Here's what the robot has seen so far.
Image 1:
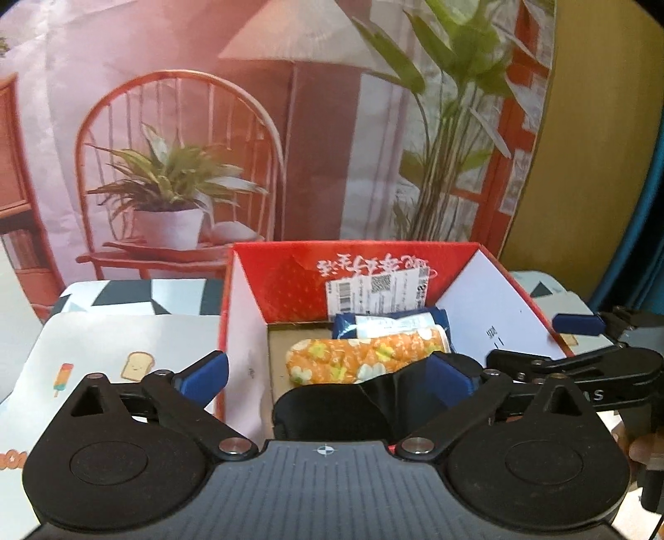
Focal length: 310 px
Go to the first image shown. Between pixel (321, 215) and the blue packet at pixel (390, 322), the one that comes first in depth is the blue packet at pixel (390, 322).
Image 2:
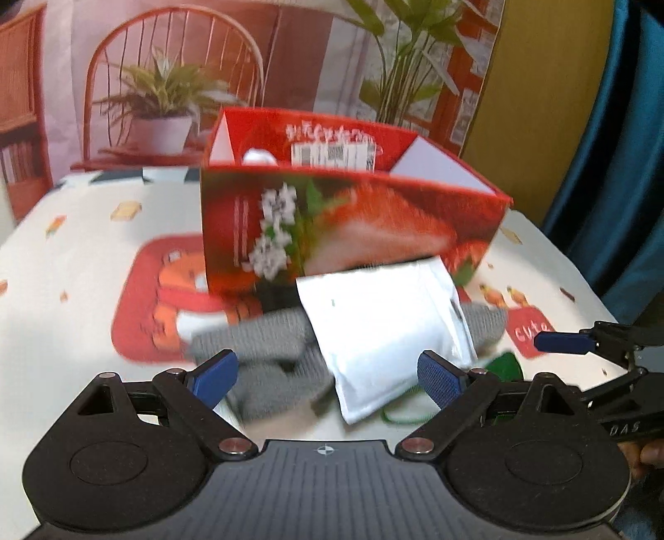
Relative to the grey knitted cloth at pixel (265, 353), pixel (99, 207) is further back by 15.2 cm.
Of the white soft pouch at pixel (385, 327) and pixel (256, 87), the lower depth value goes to the white soft pouch at pixel (385, 327).
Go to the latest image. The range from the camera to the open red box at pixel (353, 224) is 25.1 cm.
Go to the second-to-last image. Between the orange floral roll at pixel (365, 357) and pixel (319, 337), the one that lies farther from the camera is pixel (319, 337).
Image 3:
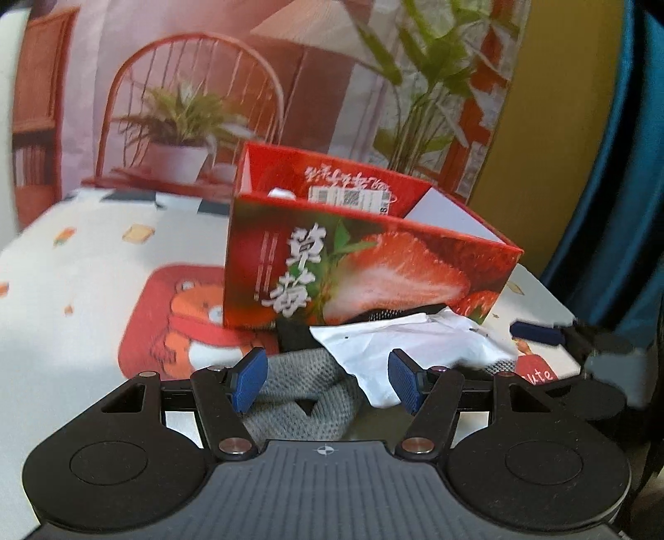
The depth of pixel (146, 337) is 22.7 cm.
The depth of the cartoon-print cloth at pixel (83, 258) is 28.0 cm.
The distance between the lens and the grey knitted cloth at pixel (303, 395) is 19.7 cm.
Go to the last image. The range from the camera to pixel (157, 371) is 20.4 cm.
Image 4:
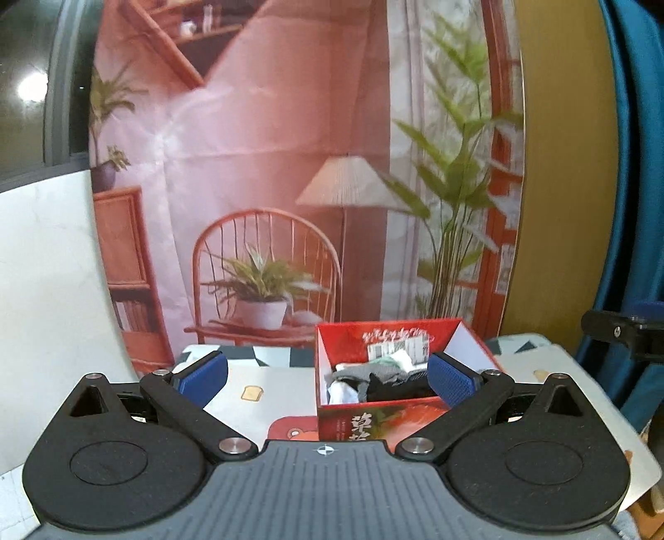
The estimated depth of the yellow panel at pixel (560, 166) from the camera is 60.4 cm.
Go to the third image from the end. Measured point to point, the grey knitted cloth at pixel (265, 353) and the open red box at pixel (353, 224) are 12.5 cm apart.
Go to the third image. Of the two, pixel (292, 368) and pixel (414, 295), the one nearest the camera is pixel (292, 368).
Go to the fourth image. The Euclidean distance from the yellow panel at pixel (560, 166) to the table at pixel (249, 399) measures 92.9 cm.
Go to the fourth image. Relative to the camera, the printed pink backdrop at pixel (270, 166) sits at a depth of 68.5 cm.
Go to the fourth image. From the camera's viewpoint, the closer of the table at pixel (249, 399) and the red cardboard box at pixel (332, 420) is the red cardboard box.
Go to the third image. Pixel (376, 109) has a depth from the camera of 57.2 cm.
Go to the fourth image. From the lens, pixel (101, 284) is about 92.2 cm away.
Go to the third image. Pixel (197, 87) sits 48.9 cm from the camera.
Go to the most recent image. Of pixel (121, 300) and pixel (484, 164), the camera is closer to pixel (484, 164).
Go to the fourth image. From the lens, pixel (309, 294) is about 79.5 cm away.
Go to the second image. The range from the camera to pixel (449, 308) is 25.8 cm.
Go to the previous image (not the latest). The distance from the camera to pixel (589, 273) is 54.1 cm.
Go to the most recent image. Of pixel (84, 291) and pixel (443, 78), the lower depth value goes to pixel (443, 78).
